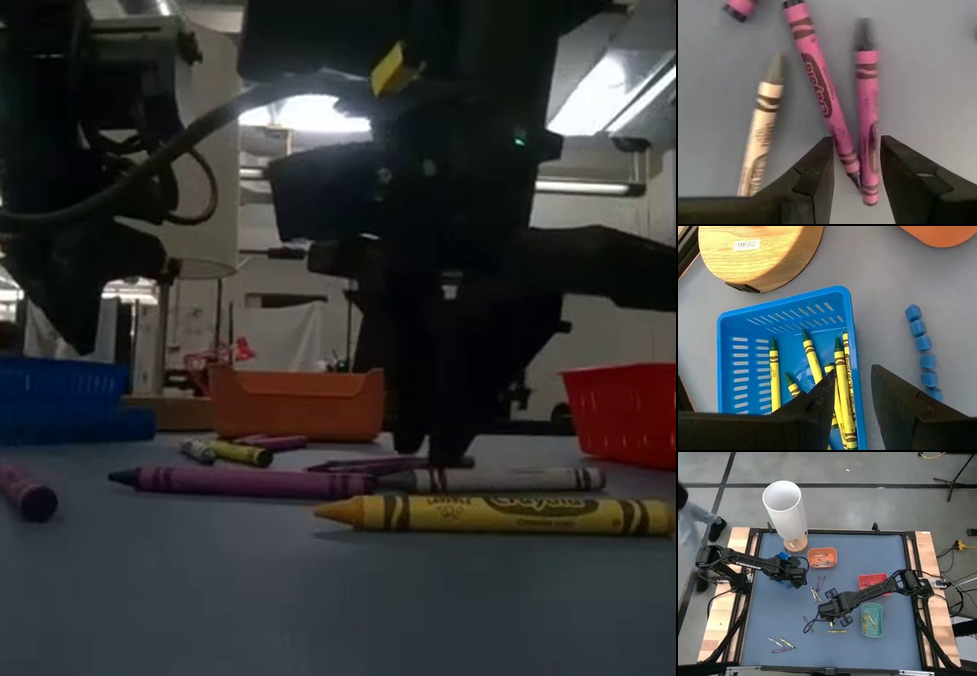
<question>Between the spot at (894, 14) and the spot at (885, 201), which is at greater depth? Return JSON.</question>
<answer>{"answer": "spot at (885, 201)"}</answer>
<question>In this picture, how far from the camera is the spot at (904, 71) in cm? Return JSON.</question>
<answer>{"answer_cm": 10.9}</answer>
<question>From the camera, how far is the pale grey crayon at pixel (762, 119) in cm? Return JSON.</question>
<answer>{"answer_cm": 9.8}</answer>
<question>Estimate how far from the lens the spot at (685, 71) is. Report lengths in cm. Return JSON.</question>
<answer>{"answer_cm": 9.3}</answer>
